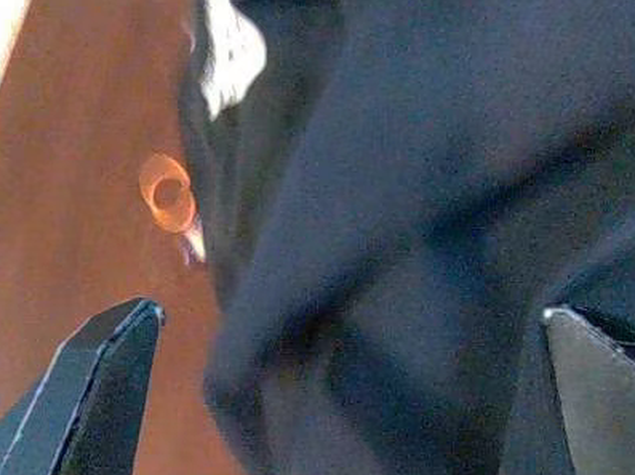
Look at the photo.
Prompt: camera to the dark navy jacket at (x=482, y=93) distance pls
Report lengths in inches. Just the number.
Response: 4.6

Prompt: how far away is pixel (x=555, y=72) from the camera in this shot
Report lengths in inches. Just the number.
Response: 4.3

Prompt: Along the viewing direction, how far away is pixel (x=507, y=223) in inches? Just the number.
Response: 4.6

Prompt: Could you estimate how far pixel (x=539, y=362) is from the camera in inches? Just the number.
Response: 4.3

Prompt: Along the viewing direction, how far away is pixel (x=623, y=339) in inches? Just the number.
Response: 3.5

